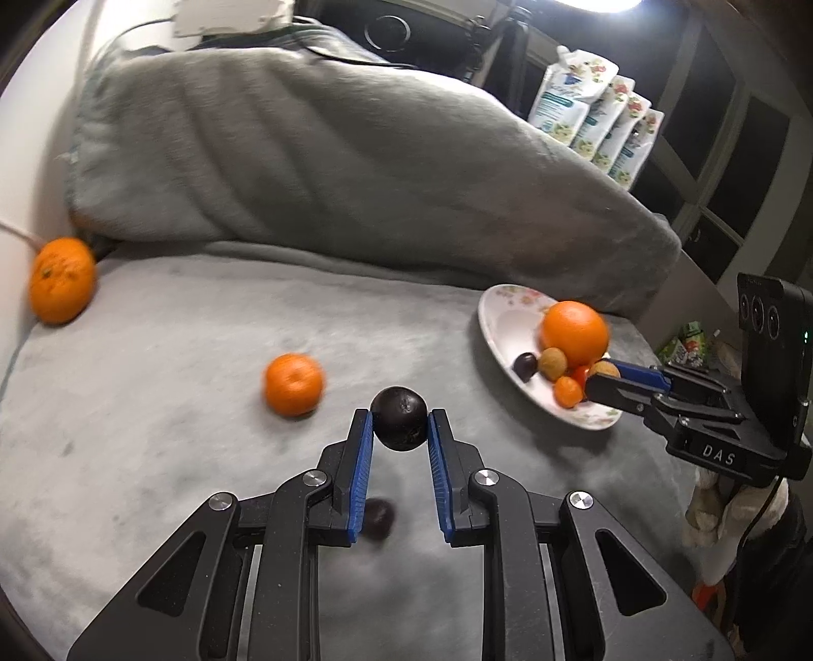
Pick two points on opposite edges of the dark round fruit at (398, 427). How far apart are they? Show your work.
True size: about 2.6 cm
Edge pixels: (398, 386), (398, 451)
Size in pixels = 451 - 386 = 65 px
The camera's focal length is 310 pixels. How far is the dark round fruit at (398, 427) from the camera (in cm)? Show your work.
Distance from the camera = focal length * true size / size in pixels = 310 * 2.6 / 65 = 12.4 cm
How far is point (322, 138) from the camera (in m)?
0.20
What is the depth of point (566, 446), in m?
0.23
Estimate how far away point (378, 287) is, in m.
0.29
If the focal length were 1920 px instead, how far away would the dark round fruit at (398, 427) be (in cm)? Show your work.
Distance from the camera = focal length * true size / size in pixels = 1920 * 2.6 / 65 = 76.8 cm
